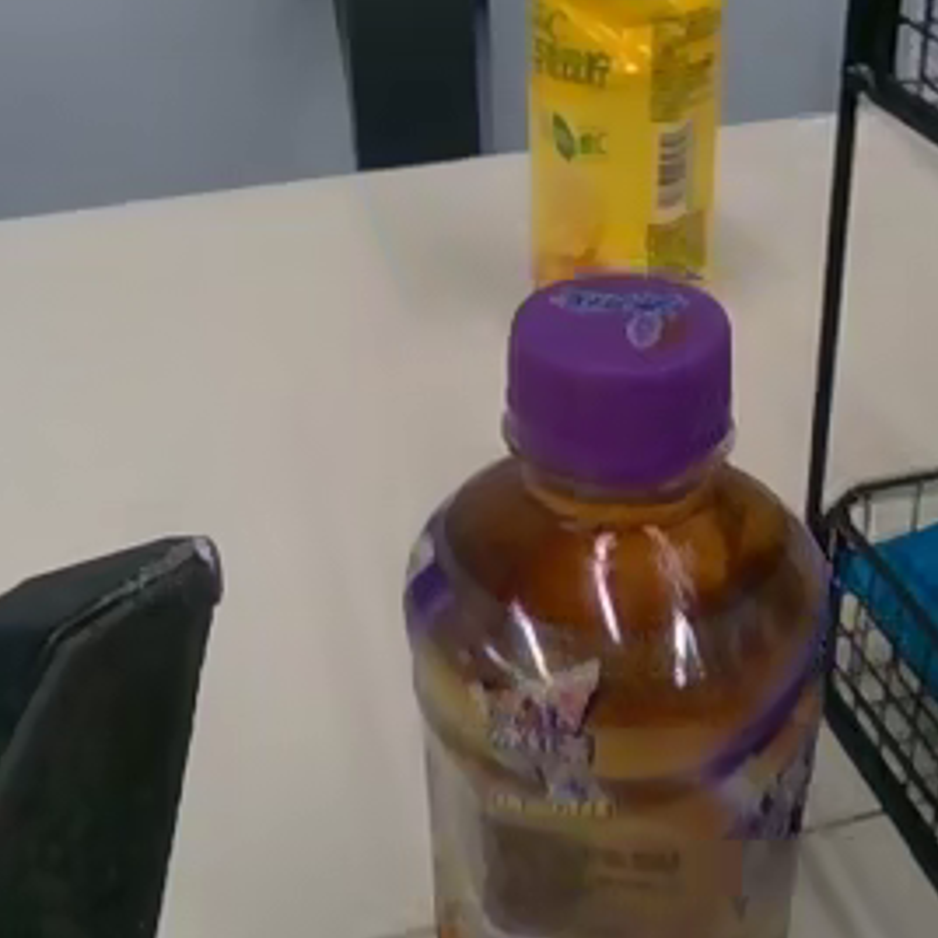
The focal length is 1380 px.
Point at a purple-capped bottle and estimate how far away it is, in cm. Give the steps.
Location: (617, 596)
Edge pixels: (421, 708), (817, 708)
Apparent span = 817 - 421 = 396 px
Physical span ≈ 5.6 cm
Distance from the camera = focal length × physical span / apparent span = 1380 × 5.6 / 396 = 19.5 cm
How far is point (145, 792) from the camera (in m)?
0.084
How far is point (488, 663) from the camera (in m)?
0.184
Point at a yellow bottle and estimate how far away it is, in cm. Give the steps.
Location: (624, 19)
Edge pixels: (534, 61), (716, 66)
Apparent span = √((716 - 534)² + (66 - 61)²) = 182 px
Physical span ≈ 5.7 cm
Distance from the camera = focal length × physical span / apparent span = 1380 × 5.7 / 182 = 43.2 cm
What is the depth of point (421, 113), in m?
0.737
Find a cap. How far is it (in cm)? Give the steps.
Location: (617, 386)
Edge pixels: (509, 383), (729, 383)
Apparent span = 729 - 509 = 220 px
Physical span ≈ 2.8 cm
Distance from the camera = focal length × physical span / apparent span = 1380 × 2.8 / 220 = 17.6 cm
